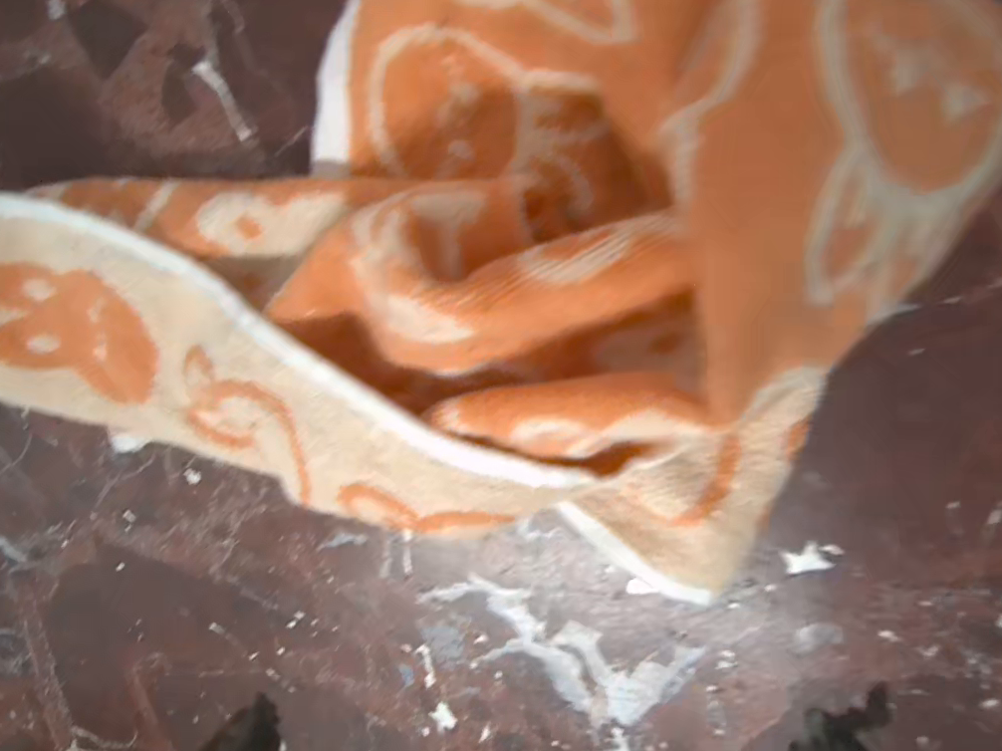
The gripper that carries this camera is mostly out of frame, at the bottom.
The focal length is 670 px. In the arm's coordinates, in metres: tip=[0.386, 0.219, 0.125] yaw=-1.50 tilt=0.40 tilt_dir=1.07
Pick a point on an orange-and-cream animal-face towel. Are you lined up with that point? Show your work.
Orange-and-cream animal-face towel: at (676, 114)
Spot straight below the gripper: (630, 474)
Offset right in the picture ≈ 0.011 m
Offset up in the picture ≈ 0.081 m
Picture right, in the arm's axes = (cos(yaw), sin(yaw)) = (cos(-1.50), sin(-1.50)) = (0.071, -0.997)
Picture up, in the arm's axes = (-sin(yaw), cos(yaw)) = (0.997, 0.071)
Move = offset right * picture right + offset up * picture up = 0.011 * (0.071, -0.997) + 0.081 * (0.997, 0.071) = (0.082, -0.005) m
Target = tip + move = (0.386, 0.219) + (0.082, -0.005) = (0.468, 0.214) m
Distance to move = sqrt(0.082^2 + (-0.005)^2) = 0.082 m
Lined up (within 0.02 m)? 0.082 >= 0.02, so no
